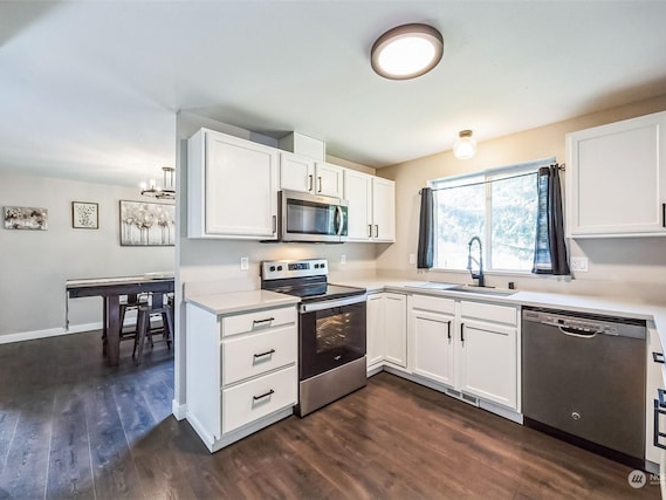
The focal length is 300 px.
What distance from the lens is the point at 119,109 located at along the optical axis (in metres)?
2.39

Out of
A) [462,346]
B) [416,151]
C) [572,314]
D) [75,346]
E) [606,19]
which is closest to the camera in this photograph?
[606,19]

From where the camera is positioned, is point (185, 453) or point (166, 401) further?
point (166, 401)

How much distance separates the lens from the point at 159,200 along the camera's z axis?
5.47m

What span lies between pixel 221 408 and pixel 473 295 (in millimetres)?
1963

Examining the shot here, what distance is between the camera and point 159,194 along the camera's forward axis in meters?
3.74

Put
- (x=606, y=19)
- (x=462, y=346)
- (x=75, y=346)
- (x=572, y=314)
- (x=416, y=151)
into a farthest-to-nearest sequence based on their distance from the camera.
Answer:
(x=75, y=346)
(x=416, y=151)
(x=462, y=346)
(x=572, y=314)
(x=606, y=19)

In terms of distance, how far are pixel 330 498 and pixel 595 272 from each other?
2448 mm

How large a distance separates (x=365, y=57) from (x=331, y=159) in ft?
5.94

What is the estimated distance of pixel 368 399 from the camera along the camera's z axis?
257 centimetres

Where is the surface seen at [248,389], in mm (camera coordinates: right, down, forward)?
(-555, 923, 2031)

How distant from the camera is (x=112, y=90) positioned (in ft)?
6.91

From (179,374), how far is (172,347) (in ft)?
6.14

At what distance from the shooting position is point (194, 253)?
7.86 ft

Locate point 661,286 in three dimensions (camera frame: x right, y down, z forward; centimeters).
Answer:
(228, 25, 205)

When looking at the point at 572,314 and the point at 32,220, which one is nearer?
the point at 572,314

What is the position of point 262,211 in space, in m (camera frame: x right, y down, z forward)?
(-0.56, -0.31, 2.46)

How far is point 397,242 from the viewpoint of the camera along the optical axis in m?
3.74

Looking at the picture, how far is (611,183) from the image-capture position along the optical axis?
80.1 inches

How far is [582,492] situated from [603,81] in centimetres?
241

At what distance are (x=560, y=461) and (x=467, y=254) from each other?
1.83 meters

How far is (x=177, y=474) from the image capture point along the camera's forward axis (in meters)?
1.75

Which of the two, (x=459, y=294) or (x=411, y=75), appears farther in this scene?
(x=459, y=294)
